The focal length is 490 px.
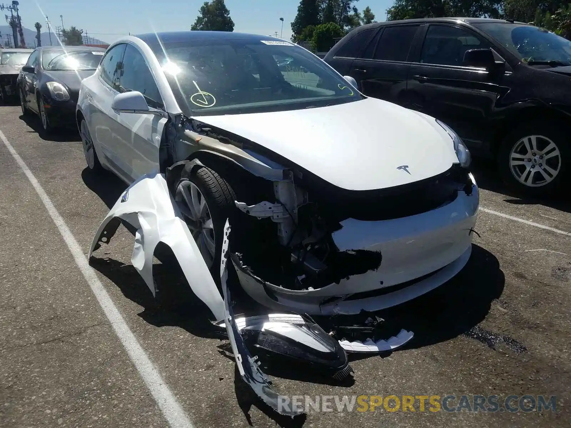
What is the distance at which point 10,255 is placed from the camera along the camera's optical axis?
12.4ft

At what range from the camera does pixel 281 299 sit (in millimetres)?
2684

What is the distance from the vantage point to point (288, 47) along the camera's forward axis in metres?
4.56

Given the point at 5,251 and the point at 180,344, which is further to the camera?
the point at 5,251

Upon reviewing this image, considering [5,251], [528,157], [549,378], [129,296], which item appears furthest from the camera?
[528,157]

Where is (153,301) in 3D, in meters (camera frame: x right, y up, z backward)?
(-0.85, -0.57, -3.15)

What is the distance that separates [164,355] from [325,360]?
874mm

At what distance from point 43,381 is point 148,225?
42.7 inches

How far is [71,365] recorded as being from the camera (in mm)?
2512

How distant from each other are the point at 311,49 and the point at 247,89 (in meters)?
39.4

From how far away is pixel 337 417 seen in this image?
217 cm

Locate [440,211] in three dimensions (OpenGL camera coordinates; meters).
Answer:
(0.91, 0.02, -2.86)

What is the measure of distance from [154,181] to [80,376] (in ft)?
4.71

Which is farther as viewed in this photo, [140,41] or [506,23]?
[506,23]

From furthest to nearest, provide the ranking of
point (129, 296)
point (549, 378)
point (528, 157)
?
1. point (528, 157)
2. point (129, 296)
3. point (549, 378)

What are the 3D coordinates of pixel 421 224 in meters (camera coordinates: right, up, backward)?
(0.76, -0.06, -2.72)

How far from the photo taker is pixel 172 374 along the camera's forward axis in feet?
8.07

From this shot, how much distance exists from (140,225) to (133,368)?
3.28 feet

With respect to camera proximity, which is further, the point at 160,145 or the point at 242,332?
the point at 160,145

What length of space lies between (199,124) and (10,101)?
39.1ft

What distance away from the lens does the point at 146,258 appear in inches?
118

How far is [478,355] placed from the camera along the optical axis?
8.48 ft

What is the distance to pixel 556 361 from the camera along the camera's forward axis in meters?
2.56
